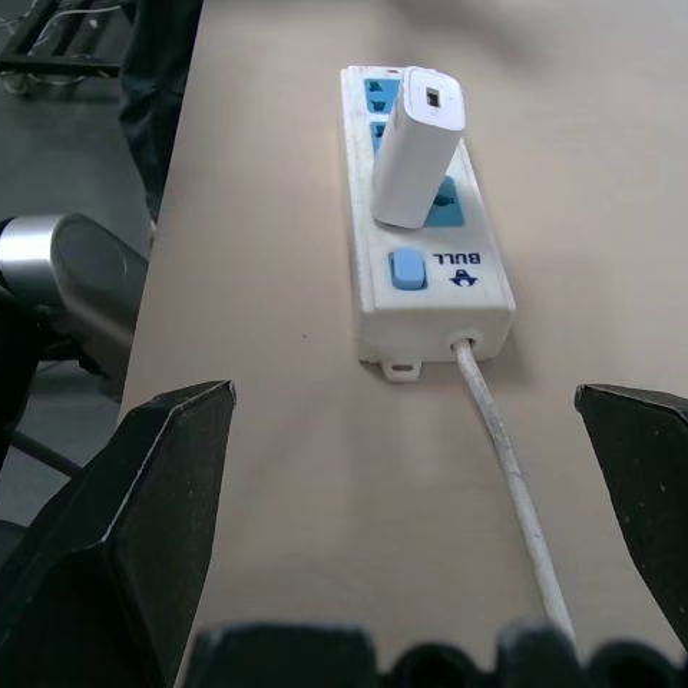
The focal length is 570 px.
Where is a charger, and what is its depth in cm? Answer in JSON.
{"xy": [417, 148], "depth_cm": 19.6}
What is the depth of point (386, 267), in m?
0.215
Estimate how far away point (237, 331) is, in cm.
23.0
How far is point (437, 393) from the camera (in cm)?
22.1
